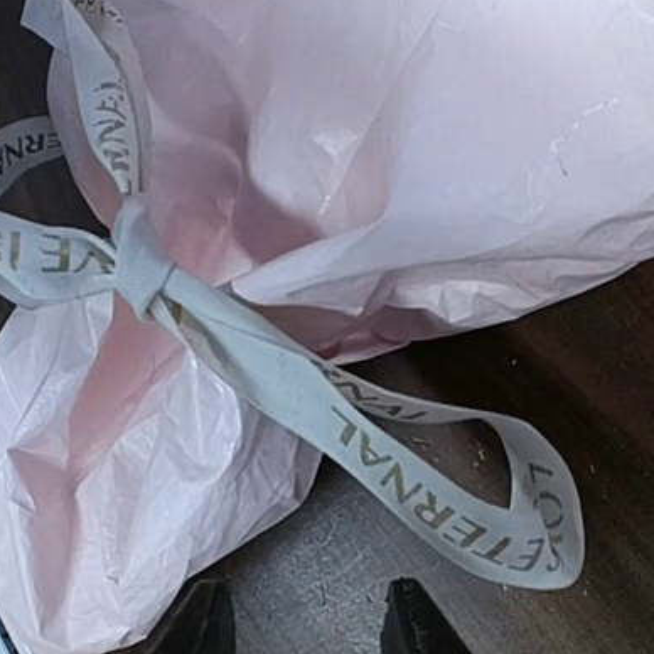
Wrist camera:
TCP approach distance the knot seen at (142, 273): 6.0 centimeters
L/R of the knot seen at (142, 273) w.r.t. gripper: Left
